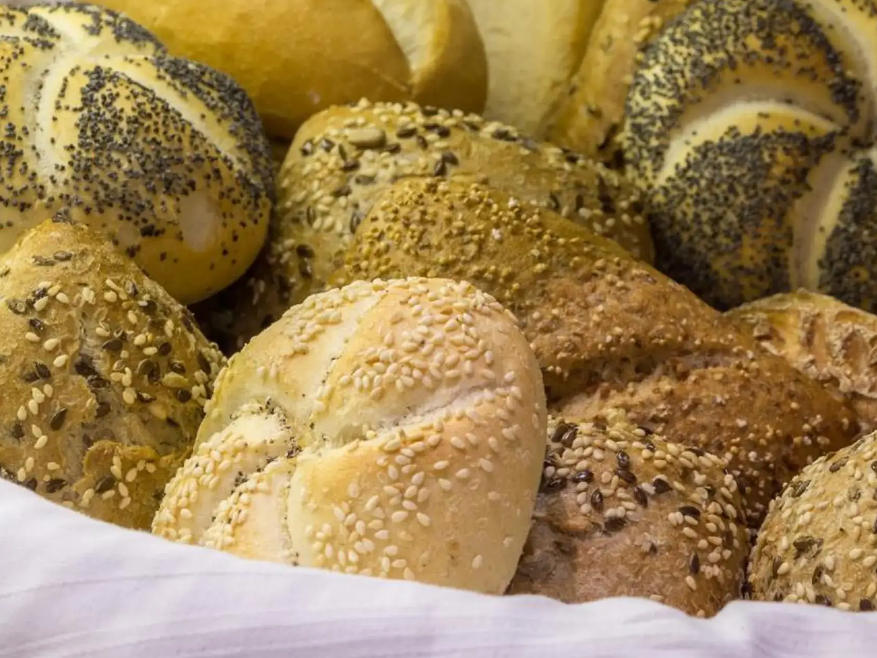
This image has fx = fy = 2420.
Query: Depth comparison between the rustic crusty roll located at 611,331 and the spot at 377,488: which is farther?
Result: The rustic crusty roll located at 611,331.
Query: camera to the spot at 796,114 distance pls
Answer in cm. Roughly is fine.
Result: 60 cm.
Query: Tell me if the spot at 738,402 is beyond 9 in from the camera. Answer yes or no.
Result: Yes.
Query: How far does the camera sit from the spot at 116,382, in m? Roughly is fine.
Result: 0.50 m.
